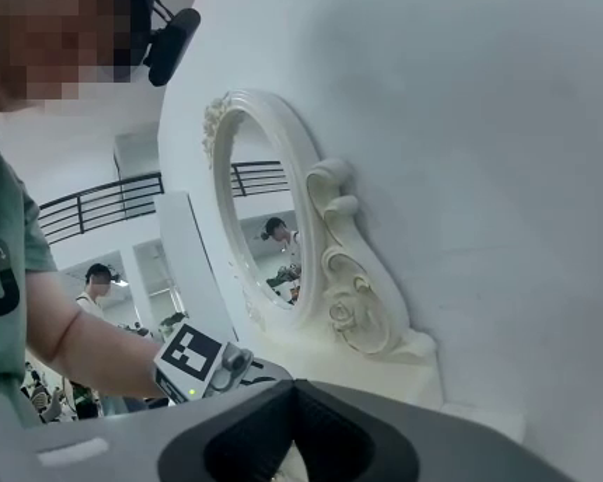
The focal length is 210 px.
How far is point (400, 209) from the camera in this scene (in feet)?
0.905

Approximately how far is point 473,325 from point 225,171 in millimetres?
785

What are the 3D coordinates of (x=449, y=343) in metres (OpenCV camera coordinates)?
(0.209, 0.136, 0.240)

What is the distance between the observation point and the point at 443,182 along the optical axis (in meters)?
0.224

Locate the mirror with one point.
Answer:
(267, 233)

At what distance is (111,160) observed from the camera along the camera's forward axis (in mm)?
3226

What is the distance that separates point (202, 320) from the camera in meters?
1.274

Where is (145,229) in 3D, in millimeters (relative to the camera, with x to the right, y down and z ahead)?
(-2517, -268, 3003)

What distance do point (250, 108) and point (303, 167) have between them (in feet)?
0.693

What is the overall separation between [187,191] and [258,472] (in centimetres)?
171.0

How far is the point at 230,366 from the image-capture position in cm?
19.8

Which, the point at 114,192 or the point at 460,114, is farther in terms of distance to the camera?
the point at 114,192

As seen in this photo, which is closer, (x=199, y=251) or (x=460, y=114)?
(x=460, y=114)

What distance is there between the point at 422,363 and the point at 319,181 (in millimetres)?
307

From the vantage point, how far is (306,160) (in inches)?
13.82

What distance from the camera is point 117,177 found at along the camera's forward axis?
3.198 meters

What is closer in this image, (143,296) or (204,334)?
(204,334)

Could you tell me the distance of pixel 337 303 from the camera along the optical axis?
1.104 ft
